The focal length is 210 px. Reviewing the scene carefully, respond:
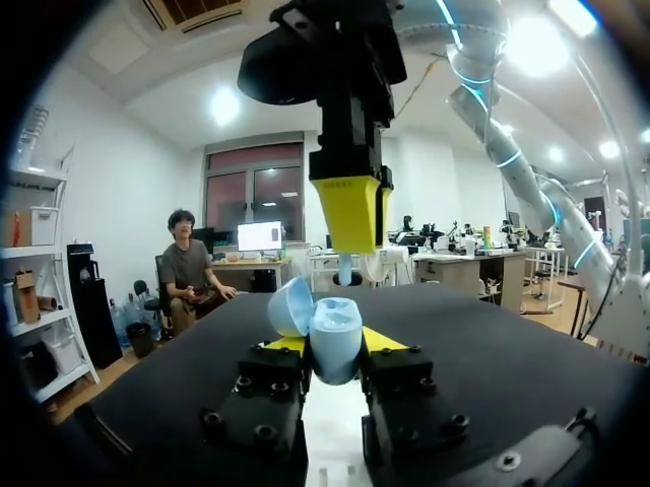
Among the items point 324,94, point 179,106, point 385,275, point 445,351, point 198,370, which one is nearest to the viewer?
point 324,94

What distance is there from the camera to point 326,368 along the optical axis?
91 millimetres

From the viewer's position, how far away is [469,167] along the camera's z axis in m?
2.65

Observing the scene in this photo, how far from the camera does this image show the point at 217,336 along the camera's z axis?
1.075ft

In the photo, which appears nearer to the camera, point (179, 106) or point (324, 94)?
point (324, 94)

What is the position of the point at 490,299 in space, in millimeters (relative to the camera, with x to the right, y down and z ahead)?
(1260, 420, 1362)

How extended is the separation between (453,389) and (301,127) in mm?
3005

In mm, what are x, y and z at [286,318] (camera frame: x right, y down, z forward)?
(-22, 32, 93)

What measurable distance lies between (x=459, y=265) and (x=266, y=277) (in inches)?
72.61

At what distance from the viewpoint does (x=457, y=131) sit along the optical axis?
2.43m

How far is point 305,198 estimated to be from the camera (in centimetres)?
273.3

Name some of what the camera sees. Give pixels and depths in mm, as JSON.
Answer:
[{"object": "small earbud", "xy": [345, 270], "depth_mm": 118}, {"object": "earbud case", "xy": [335, 327], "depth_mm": 92}]

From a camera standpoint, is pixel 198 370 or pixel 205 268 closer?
pixel 198 370

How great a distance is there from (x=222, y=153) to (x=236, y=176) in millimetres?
490

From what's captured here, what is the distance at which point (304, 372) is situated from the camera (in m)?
0.08

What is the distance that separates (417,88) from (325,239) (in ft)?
7.04

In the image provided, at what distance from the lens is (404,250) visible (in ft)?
3.74

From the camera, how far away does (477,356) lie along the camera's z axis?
212 millimetres
